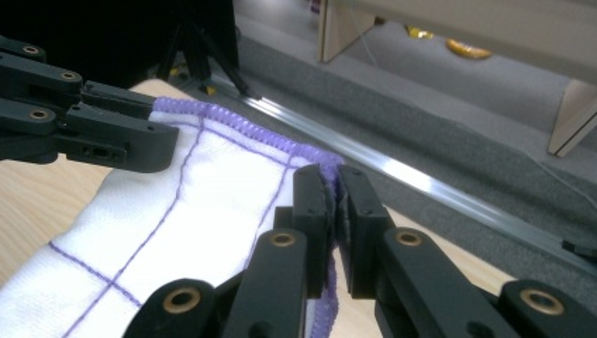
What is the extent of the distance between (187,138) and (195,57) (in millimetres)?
1498

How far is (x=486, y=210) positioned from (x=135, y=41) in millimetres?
1487

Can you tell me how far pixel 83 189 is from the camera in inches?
15.76

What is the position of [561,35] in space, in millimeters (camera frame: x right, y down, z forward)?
(902, -456, 1043)

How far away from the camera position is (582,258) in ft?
3.233

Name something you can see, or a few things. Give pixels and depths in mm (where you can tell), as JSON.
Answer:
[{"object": "metal floor rail", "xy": [423, 180], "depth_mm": 1189}, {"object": "cloth", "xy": [175, 211]}]

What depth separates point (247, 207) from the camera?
0.128 metres

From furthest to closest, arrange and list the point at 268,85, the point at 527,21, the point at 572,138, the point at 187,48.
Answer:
the point at 268,85 → the point at 187,48 → the point at 572,138 → the point at 527,21

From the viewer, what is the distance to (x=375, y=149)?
1.299 metres

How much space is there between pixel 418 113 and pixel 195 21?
109.7cm

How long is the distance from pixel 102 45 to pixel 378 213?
1334 mm

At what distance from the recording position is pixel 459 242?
104.3cm

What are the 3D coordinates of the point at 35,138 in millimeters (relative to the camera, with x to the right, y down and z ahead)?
(-94, -11, 109)

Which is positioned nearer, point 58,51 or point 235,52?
point 58,51

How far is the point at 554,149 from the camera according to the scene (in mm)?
1266

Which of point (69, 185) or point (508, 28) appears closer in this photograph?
point (69, 185)

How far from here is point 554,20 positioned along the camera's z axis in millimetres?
1027

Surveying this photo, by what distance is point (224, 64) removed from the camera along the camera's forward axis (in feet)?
4.615
